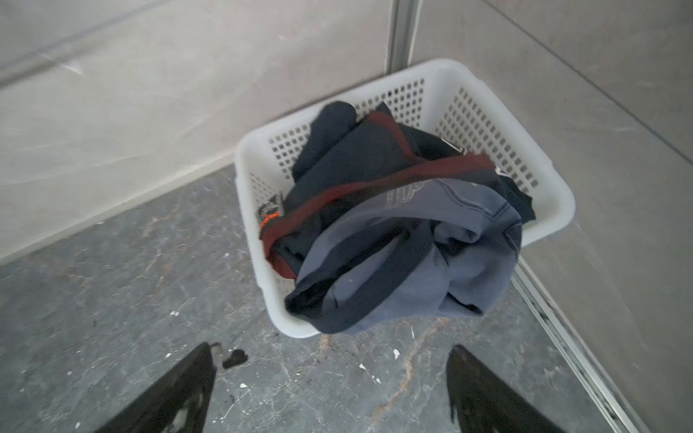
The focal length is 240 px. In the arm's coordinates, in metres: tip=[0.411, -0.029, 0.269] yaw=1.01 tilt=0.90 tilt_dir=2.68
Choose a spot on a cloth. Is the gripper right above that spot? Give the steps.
Cloth: pixel (419, 253)
Going straight down, the gripper lands at: (354, 338)
Gap right in the picture ≈ 0.057 m
Gap up in the picture ≈ 0.057 m
Picture right, in the arm's axes = (cos(yaw), sin(yaw)) = (cos(1.01), sin(1.01)) = (0.532, 0.847)
Picture up, in the arm's axes = (-sin(yaw), cos(yaw)) = (-0.847, 0.532)
Move = gap right × picture right + gap up × picture up = 0.057 × (0.532, 0.847) + 0.057 × (-0.847, 0.532) = (-0.018, 0.079) m
Goal = tip + move = (0.411, -0.029) + (-0.018, 0.079) = (0.393, 0.050) m
Length of the move = √((-0.018)² + 0.079²) = 0.081 m
Lined up (within 0.02 m)? 0.081 ≥ 0.02, so no
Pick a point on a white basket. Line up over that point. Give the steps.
White basket: pixel (436, 98)
Going straight down, the gripper lands at: (354, 338)
Gap right in the picture ≈ 0.147 m
Gap up in the picture ≈ 0.326 m
Picture right, in the arm's axes = (cos(yaw), sin(yaw)) = (cos(1.01), sin(1.01)) = (0.532, 0.847)
Picture up, in the arm's axes = (-sin(yaw), cos(yaw)) = (-0.847, 0.532)
Move = gap right × picture right + gap up × picture up = 0.147 × (0.532, 0.847) + 0.326 × (-0.847, 0.532) = (-0.198, 0.298) m
Goal = tip + move = (0.411, -0.029) + (-0.198, 0.298) = (0.213, 0.269) m
Length of the move = √((-0.198)² + 0.298²) = 0.358 m
Lined up before moving (within 0.02 m)? 0.358 ≥ 0.02, so no
